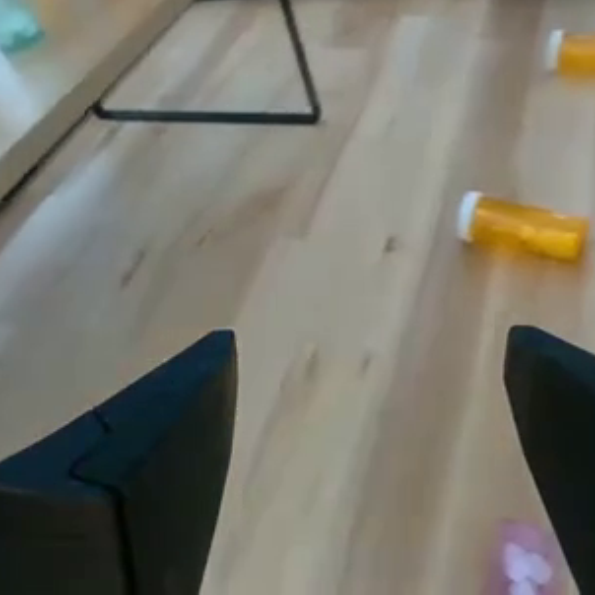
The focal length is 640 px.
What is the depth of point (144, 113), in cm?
52.4
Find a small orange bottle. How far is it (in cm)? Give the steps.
Pixel: (499, 223)
Endpoints: (457, 213), (583, 244)
Size in pixels = √((583 − 457)² + (244 − 213)²) = 130 px
Actual size ≈ 6.3 cm
Distance = focal length × actual size / size in pixels = 640 × 6.3 / 130 = 31.0 cm
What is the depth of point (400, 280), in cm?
34.0
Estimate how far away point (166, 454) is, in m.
0.071
